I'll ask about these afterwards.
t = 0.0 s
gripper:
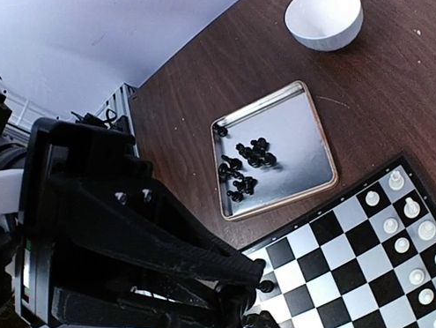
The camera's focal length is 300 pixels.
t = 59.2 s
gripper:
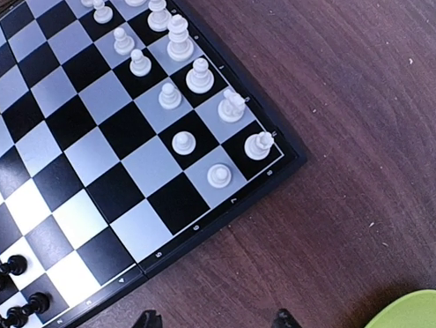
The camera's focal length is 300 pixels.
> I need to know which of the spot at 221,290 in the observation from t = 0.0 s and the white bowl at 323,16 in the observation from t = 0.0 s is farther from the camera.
The white bowl at 323,16 in the observation from t = 0.0 s.
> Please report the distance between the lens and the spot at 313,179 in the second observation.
Its depth is about 0.226m.
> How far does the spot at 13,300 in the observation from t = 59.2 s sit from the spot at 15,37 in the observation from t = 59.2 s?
Roughly 0.221m in a straight line.
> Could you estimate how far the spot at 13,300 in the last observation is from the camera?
That's 0.178m.
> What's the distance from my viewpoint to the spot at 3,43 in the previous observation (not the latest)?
Depth: 0.548m.
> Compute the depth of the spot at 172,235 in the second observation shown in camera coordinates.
It's roughly 0.196m from the lens.
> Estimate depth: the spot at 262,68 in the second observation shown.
Estimated at 0.235m.
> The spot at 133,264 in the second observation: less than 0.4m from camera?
yes
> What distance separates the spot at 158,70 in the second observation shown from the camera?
Estimated at 0.210m.
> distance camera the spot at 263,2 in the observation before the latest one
0.548m or so.
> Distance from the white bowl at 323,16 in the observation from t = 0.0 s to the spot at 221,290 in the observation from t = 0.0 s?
approx 0.447m
